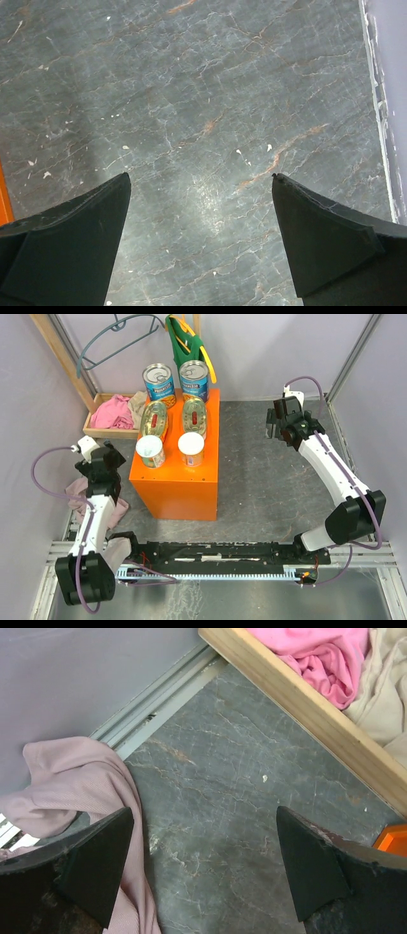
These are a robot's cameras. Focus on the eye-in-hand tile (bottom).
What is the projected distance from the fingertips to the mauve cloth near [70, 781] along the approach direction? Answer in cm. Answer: 8
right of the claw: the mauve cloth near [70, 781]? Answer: nope
